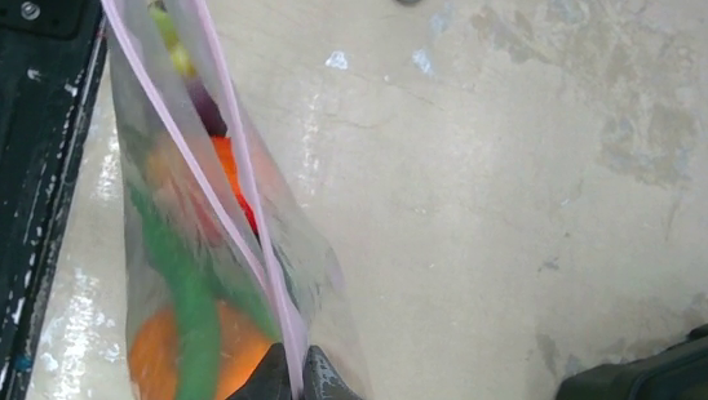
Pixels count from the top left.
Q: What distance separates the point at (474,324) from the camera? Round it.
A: Depth: 43 centimetres.
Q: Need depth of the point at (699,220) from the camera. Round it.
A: 48 centimetres from the camera.
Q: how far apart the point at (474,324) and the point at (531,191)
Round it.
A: Best guess: 12 centimetres.
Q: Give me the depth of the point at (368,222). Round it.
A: Its depth is about 43 centimetres.
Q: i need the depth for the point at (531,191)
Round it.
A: Close to 46 centimetres.
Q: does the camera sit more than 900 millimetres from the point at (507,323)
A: No.
